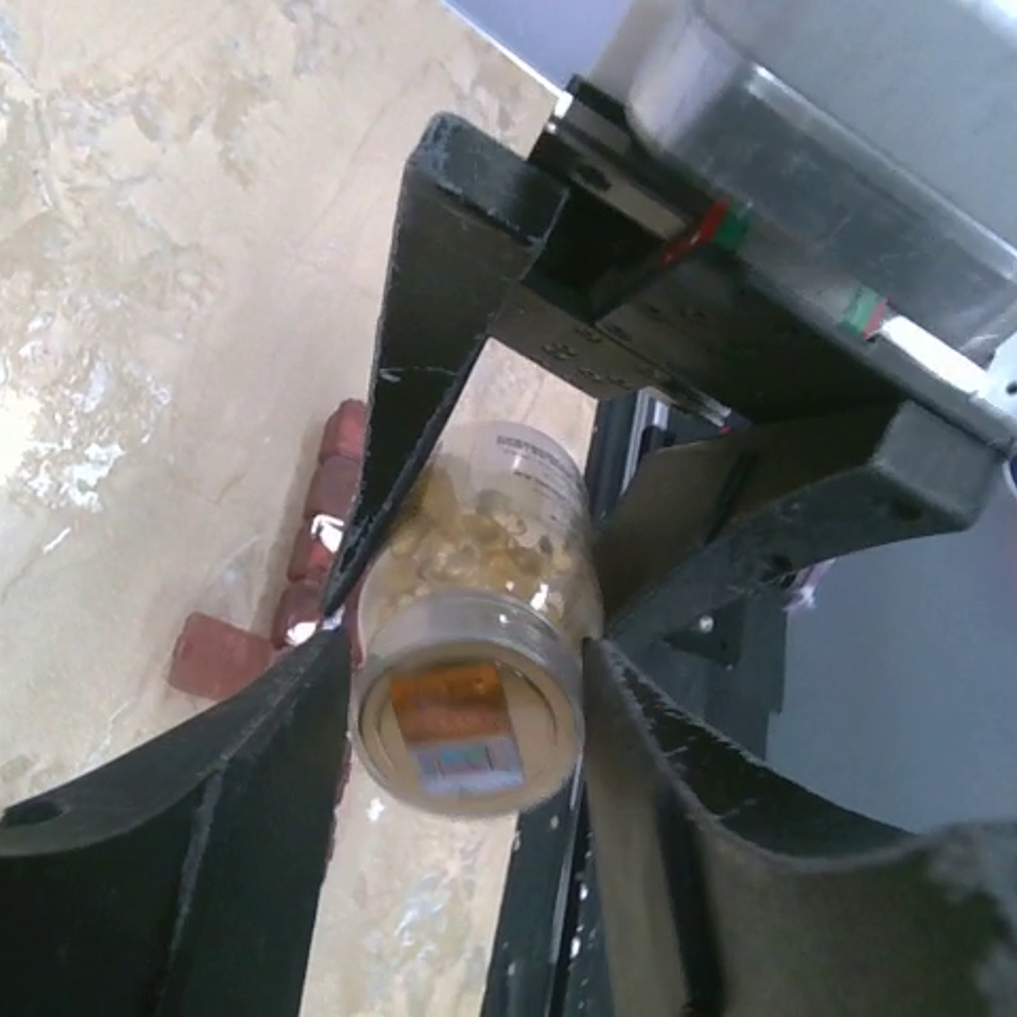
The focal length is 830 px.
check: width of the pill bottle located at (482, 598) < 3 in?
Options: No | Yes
Yes
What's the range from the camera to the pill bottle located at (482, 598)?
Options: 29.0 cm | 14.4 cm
14.4 cm
